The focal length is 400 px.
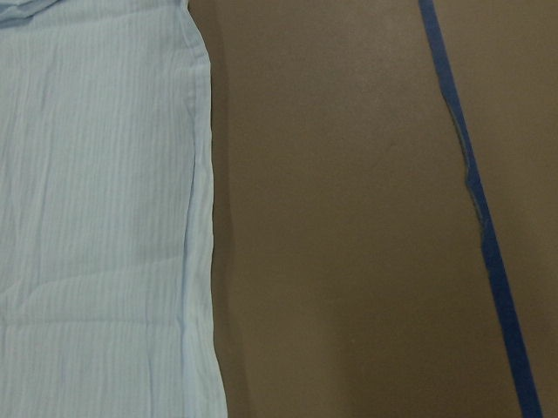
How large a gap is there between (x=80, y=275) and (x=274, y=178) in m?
0.148

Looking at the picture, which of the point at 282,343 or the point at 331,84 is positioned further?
the point at 331,84

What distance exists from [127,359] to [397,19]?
295 mm

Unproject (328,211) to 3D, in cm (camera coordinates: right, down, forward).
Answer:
(3.1, 0.2, 25.9)

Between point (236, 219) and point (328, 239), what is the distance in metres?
0.062

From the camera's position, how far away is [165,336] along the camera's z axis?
0.253 metres

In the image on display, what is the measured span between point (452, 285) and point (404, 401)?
7.0cm

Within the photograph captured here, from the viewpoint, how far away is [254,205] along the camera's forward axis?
0.882 ft

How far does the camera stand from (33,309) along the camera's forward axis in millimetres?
273

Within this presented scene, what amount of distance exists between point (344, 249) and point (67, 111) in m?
0.240

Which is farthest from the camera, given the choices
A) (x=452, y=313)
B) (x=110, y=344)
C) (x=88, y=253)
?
(x=88, y=253)

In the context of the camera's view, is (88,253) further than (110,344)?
Yes

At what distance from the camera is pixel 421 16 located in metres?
0.287

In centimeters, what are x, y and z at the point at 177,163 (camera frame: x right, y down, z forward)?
(-7.3, -3.2, 28.7)

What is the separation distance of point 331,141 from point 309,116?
0.082 feet

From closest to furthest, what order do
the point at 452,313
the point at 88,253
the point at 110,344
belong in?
the point at 452,313, the point at 110,344, the point at 88,253

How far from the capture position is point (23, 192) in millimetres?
301

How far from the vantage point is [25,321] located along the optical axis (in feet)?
0.891

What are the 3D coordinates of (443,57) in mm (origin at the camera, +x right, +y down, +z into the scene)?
(111, -103, 275)

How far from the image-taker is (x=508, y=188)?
24.3cm

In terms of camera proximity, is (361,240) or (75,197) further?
(75,197)

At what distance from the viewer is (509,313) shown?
0.224 metres

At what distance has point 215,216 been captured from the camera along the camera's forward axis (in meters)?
0.272
